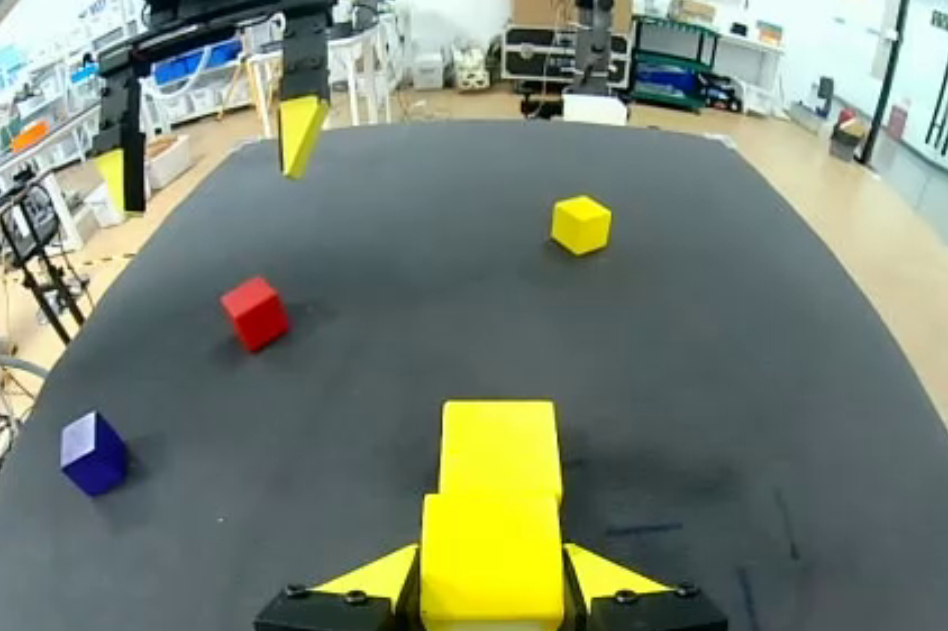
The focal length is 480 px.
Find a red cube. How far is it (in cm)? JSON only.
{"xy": [257, 311], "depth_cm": 25.2}
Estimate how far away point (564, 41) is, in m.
2.783
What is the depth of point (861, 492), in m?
0.203
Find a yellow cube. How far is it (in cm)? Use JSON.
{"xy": [580, 221], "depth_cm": 31.7}
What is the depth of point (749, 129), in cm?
306.6
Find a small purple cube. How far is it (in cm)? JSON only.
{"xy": [106, 461], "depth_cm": 18.4}
